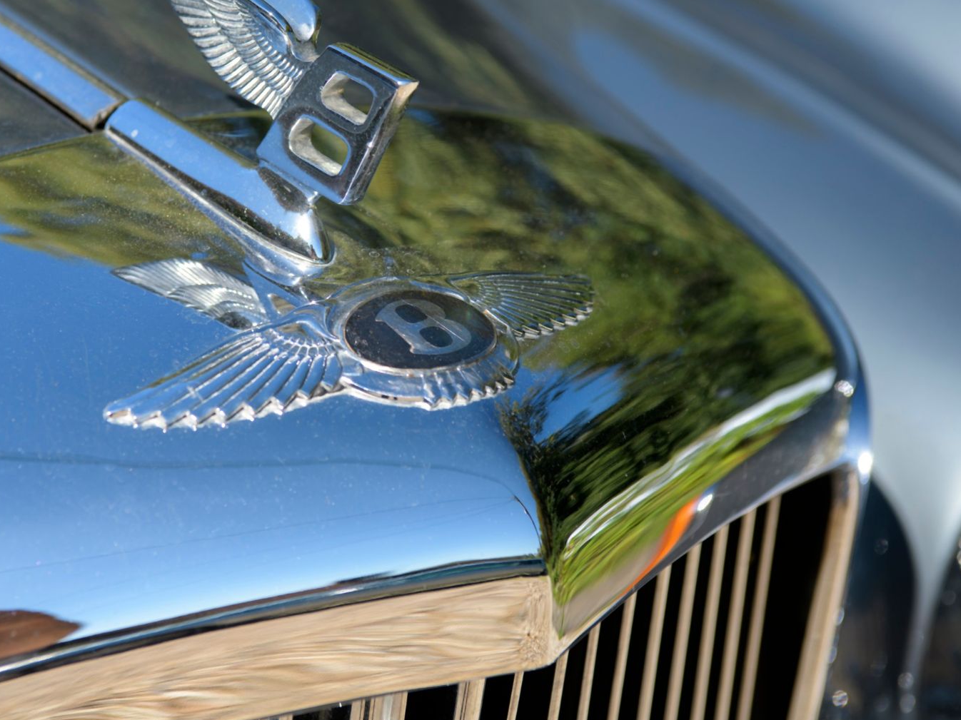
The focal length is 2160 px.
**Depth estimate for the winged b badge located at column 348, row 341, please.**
about 45.1 centimeters

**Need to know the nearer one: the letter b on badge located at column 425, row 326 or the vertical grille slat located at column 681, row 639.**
the letter b on badge

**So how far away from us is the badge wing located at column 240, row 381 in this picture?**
about 43.8 centimeters

